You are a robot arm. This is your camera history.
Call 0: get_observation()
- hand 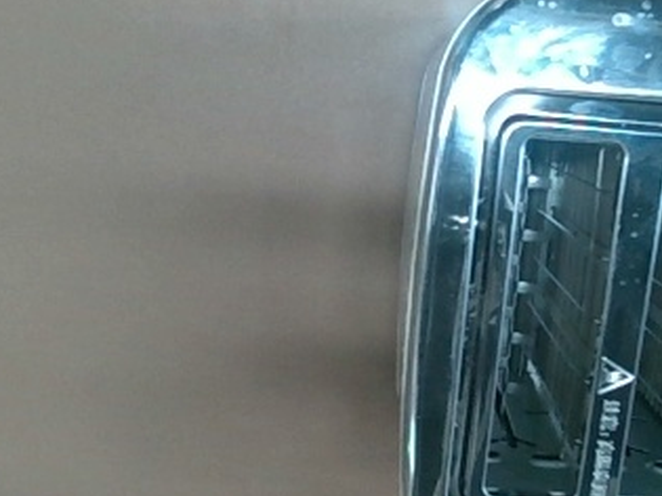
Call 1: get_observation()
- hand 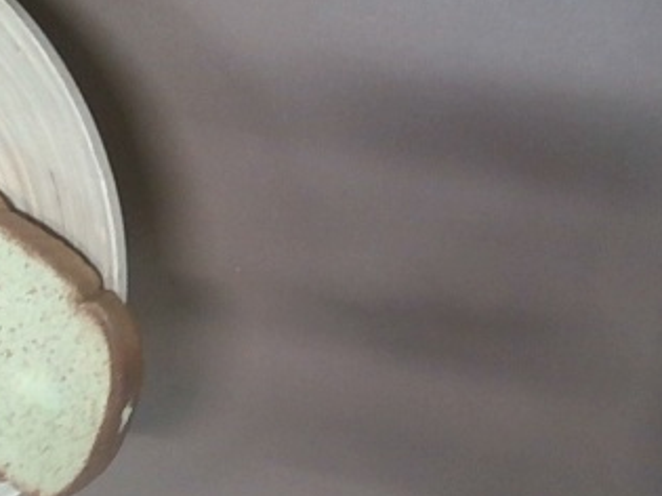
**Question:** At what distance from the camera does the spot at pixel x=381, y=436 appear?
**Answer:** about 0.424 m

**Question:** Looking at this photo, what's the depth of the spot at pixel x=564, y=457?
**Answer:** about 0.403 m

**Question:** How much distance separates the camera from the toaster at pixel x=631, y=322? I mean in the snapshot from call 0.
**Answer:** about 0.293 m

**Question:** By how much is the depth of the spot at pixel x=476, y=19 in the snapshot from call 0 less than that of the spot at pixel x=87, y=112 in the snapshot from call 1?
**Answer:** 0.099 m

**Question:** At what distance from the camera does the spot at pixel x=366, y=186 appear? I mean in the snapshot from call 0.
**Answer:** about 0.470 m

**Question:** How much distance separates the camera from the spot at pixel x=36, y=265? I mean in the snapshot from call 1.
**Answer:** about 0.393 m

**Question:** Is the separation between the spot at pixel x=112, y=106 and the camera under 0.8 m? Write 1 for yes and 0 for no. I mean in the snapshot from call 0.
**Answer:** 1

